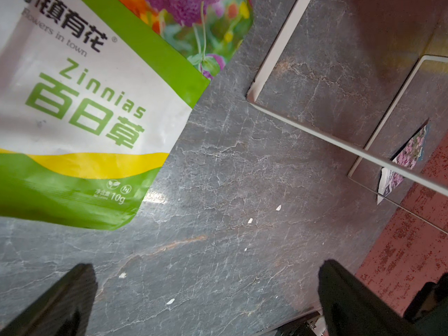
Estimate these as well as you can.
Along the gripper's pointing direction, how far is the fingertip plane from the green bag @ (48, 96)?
4.6 centimeters

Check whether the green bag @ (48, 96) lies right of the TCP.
no

